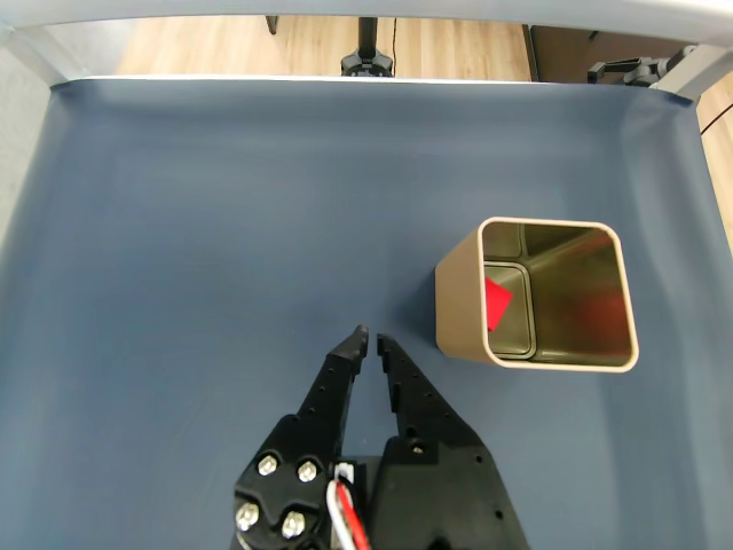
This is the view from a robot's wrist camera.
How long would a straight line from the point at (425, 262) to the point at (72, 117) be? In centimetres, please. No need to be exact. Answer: 35 centimetres
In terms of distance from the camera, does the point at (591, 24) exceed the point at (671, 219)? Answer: No
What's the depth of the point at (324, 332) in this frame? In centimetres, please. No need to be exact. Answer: 21 centimetres
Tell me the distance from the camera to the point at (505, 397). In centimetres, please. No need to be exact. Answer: 20 centimetres
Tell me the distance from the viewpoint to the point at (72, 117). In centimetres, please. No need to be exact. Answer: 26 centimetres
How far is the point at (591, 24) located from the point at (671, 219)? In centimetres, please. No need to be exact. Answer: 17 centimetres
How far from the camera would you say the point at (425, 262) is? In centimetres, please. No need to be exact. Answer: 23 centimetres
